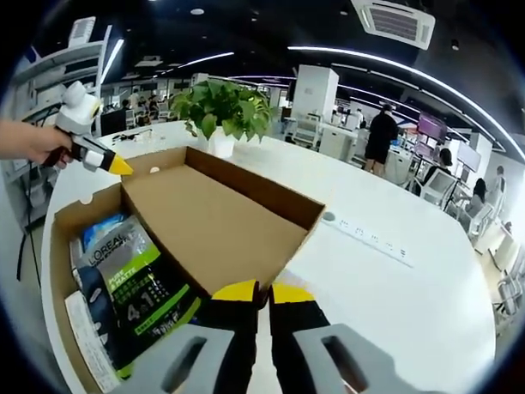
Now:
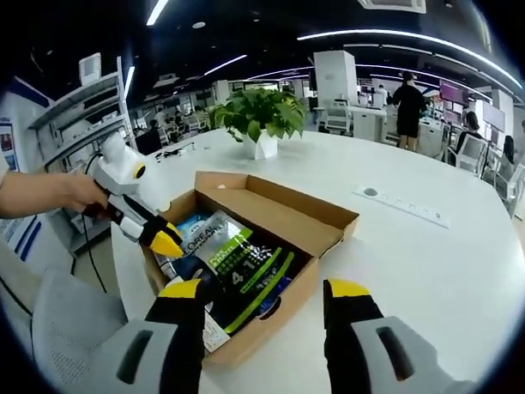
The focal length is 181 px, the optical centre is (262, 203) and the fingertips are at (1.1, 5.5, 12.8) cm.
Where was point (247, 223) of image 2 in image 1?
[156, 241]
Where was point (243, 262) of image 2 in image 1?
[141, 294]
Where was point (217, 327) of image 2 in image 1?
[108, 368]
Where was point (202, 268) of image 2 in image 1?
[101, 288]
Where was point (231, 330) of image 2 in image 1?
[123, 375]
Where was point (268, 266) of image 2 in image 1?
[169, 307]
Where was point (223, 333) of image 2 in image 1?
[114, 377]
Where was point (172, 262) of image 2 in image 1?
[78, 270]
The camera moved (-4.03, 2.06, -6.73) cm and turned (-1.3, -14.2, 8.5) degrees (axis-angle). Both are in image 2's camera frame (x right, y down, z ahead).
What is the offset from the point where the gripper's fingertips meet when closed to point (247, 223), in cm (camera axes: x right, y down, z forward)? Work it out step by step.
In image 1: (156, 241)
Lens distortion: too large to triangulate
Depth by eye ≈ 26.1 cm
Right of the camera = (x − centre x) × depth / focal length = (247 − 262) × 26.1 / 181 = -2.2 cm
Down from the camera = (y − centre y) × depth / focal length = (223 − 203) × 26.1 / 181 = 2.9 cm
From the fingertips = (right, down, depth) − fingertips = (-2.2, 2.9, 26.1) − (1.1, 5.5, 12.8) = (-3.3, -2.6, 13.3) cm
Would the fingertips close on that exact spot? no
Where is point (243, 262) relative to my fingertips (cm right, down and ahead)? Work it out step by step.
In image 1: (141, 294)
Lens distortion: too large to triangulate
Depth by eye ≈ 21.5 cm
Right of the camera ≈ -2.5 cm
Down from the camera ≈ 7.4 cm
From the fingertips = (right, down, depth) − fingertips = (-2.5, 7.4, 21.5) − (1.1, 5.5, 12.8) = (-3.6, 1.9, 8.7) cm
Would the fingertips close on that exact spot? no
